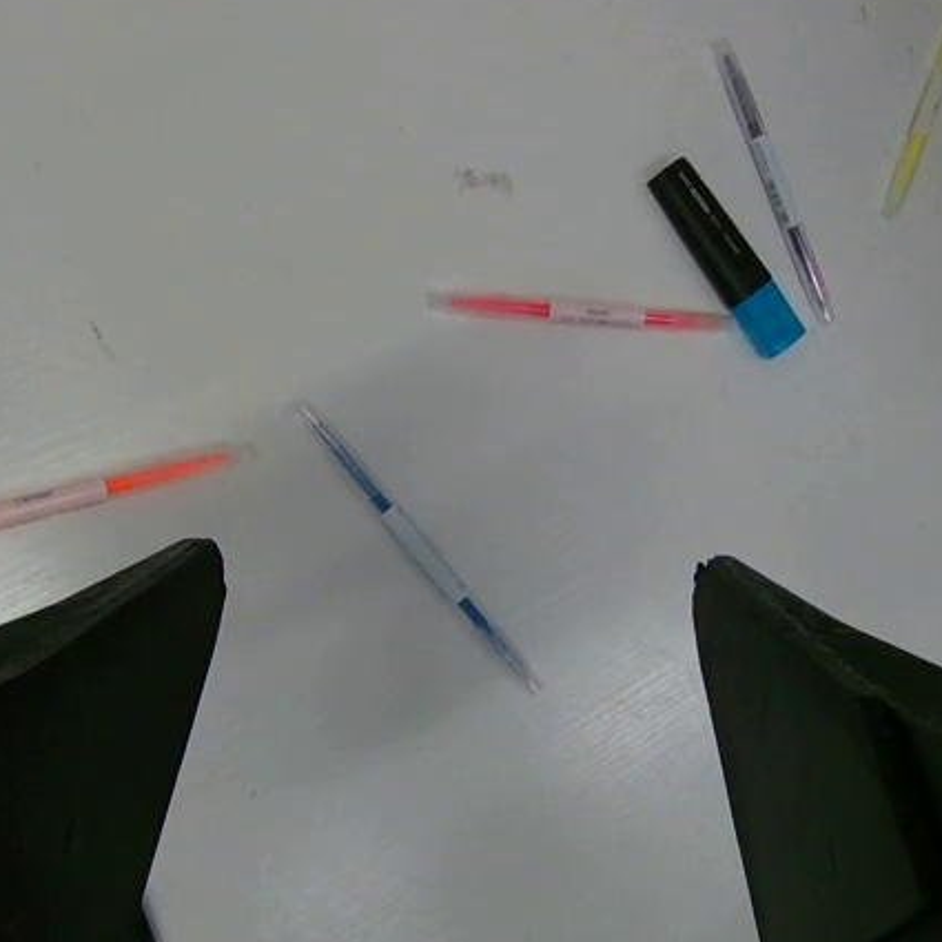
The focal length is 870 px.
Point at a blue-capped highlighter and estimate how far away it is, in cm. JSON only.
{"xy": [732, 264], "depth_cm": 41.4}
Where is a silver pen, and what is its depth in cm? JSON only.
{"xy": [761, 147], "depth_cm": 44.0}
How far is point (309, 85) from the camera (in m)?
0.36
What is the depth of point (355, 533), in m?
0.35
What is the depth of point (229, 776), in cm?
32.5
